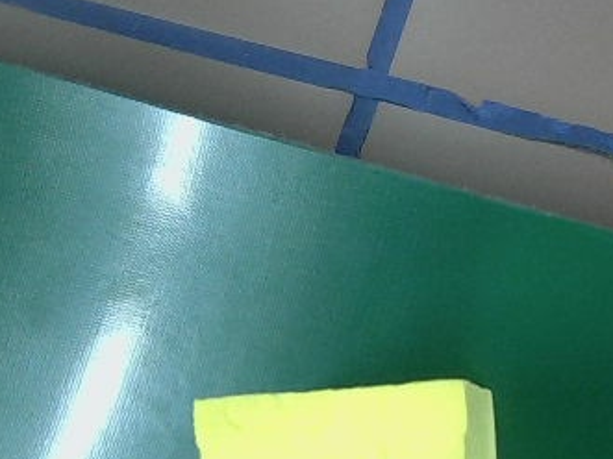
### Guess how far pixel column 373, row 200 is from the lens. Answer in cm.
23.7 cm, roughly.

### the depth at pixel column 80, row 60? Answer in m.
Looks like 0.356 m.

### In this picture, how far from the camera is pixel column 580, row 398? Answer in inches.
Roughly 8.3 in from the viewpoint.

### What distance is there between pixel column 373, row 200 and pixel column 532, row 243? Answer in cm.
roughly 4.5 cm

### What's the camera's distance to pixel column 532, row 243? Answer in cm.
I'd say 22.2 cm.

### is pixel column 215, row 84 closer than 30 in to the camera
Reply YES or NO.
YES.

